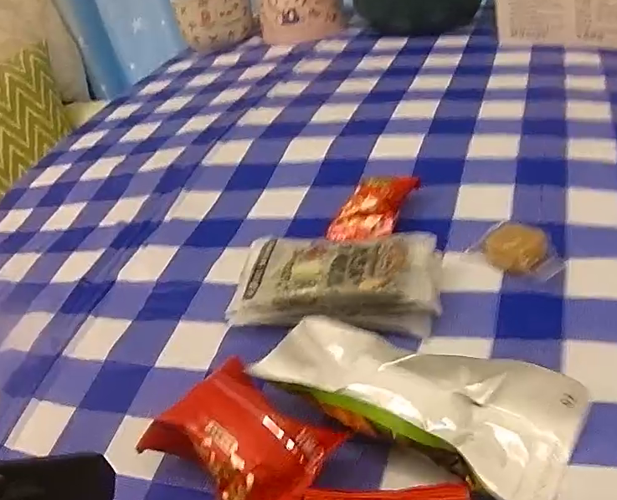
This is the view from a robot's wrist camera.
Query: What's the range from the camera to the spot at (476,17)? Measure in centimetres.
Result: 58.3
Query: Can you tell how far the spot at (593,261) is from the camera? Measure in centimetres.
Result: 25.5
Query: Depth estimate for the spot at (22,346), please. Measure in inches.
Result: 12.0
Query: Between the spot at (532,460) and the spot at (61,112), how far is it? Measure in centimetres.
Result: 120.0
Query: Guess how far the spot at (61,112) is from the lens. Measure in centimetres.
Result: 117.4
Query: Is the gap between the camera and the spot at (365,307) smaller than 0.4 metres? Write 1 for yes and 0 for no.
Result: 1
